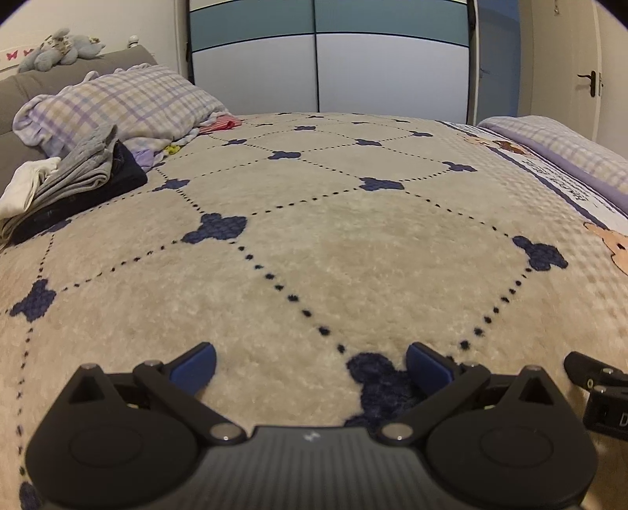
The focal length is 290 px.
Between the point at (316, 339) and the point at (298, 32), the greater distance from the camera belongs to the point at (298, 32).
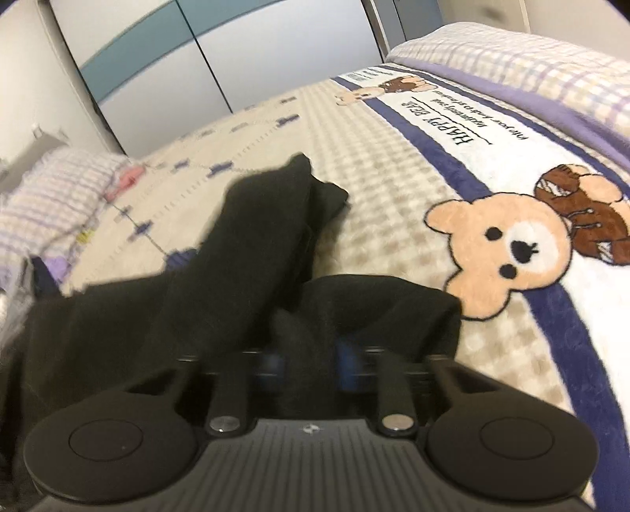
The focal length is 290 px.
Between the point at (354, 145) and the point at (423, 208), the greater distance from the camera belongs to the point at (354, 145).
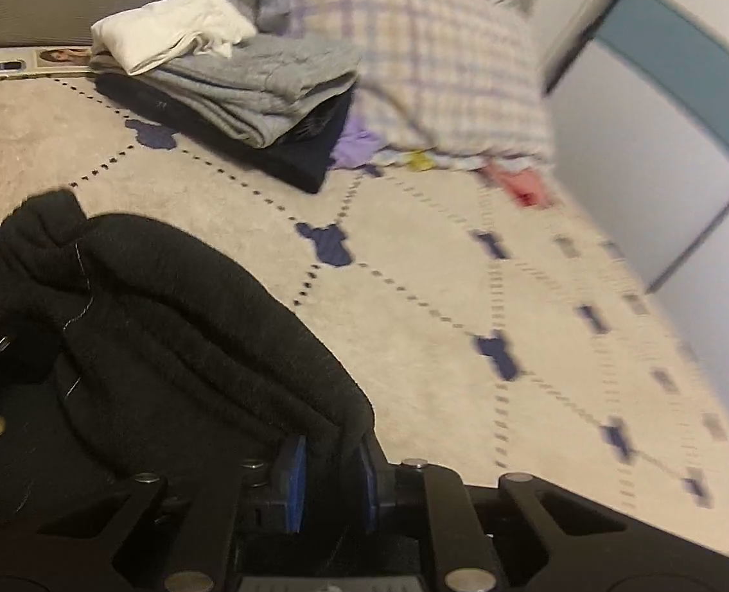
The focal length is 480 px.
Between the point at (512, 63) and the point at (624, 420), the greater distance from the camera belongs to the point at (512, 63).
